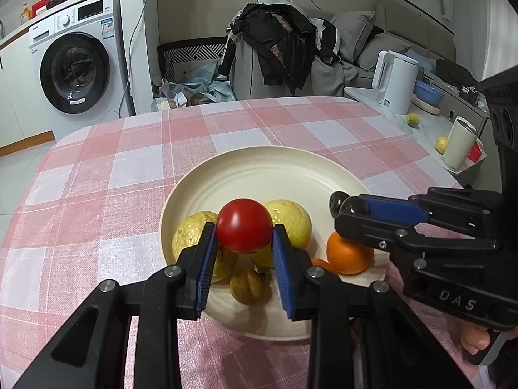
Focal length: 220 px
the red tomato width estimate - 2.9 centimeters.
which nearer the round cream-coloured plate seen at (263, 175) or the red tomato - The red tomato.
